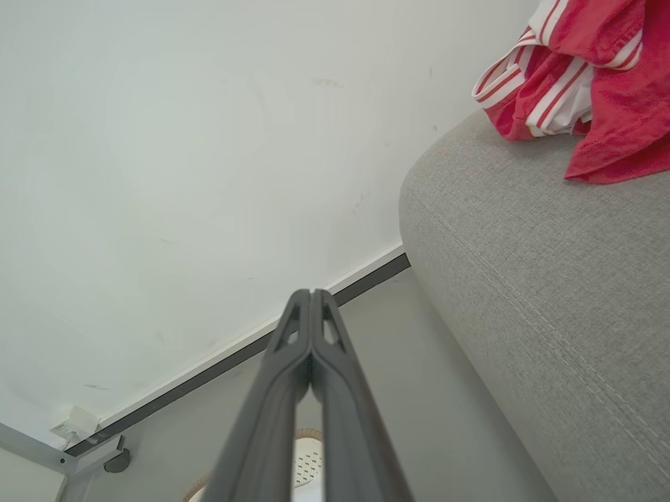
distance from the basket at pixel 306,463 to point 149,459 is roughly 23.2 inches
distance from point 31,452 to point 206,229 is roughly 28.9 inches
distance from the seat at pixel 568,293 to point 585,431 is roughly 3.1 inches
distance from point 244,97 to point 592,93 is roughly 19.9 inches
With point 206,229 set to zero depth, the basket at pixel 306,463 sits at -8.7 inches.
